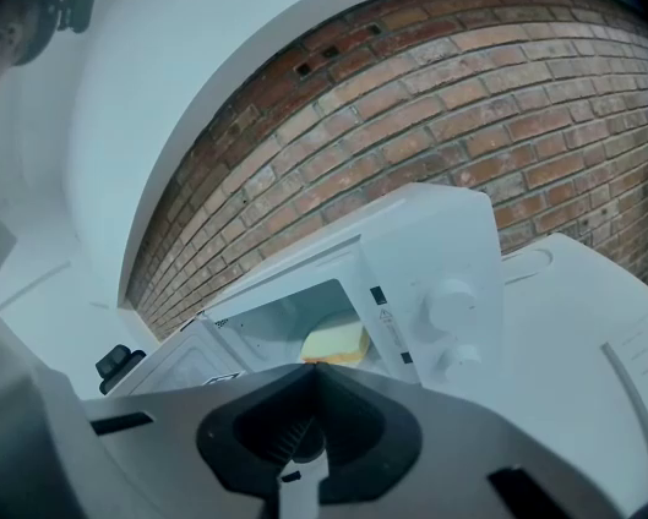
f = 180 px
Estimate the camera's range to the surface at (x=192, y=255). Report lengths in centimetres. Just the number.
69.2
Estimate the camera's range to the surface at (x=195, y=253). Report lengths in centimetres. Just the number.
68.6
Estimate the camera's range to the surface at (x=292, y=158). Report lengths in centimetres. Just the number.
44.2
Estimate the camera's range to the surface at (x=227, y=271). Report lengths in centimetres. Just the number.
66.3
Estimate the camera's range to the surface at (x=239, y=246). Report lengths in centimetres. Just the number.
59.7
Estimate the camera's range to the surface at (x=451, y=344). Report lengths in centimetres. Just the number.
14.3
